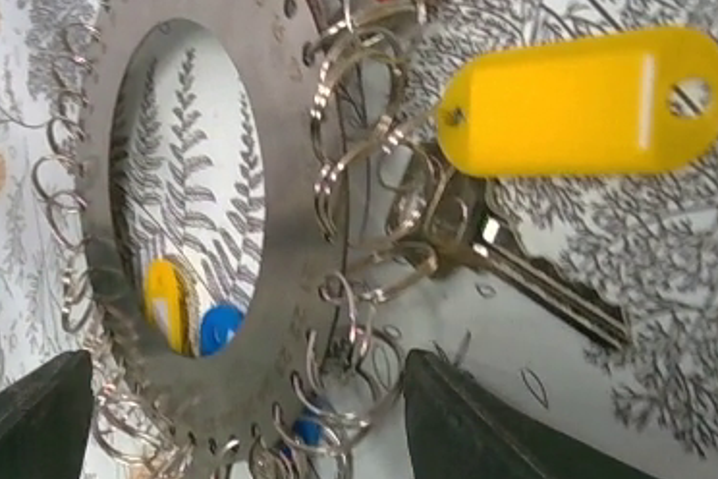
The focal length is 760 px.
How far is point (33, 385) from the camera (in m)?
0.121
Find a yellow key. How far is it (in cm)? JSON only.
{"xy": [572, 107], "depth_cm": 11.7}
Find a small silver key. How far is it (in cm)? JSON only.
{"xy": [460, 225], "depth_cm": 14.2}
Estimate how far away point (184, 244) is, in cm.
21.7
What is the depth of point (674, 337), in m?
0.114
